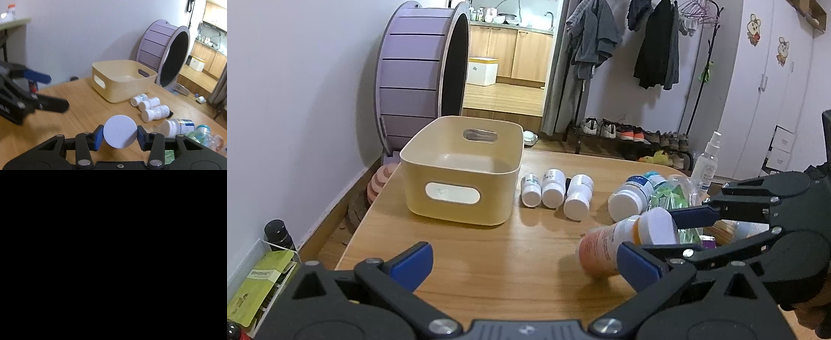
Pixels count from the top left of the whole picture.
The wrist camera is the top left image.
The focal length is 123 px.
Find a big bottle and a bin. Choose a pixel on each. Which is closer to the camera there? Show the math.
Big bottle: pixel (120, 133), depth: about 13.4 cm
Bin: pixel (115, 94), depth: about 30.9 cm
Comparison: 13.4 < 30.9
Answer: big bottle
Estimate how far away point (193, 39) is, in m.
2.539
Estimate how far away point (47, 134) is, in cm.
20.6
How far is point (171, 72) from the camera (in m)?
1.591
